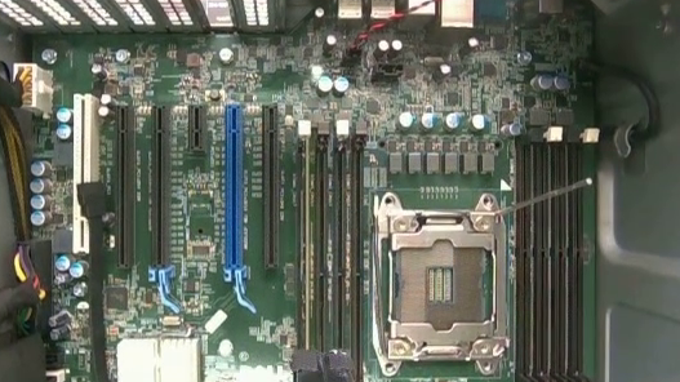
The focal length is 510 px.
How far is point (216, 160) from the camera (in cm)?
29.0
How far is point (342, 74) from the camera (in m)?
0.29
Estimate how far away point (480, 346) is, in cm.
28.7
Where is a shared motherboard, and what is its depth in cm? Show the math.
Pixel: (309, 183)
Edge pixels: (37, 231), (594, 223)
Size in pixels = sqrt((594 - 37)^2 + (231 - 223)^2) = 557 px
True size ≈ 32.1 cm
Distance = focal length * true size / size in pixels = 510 * 32.1 / 557 = 29.4 cm
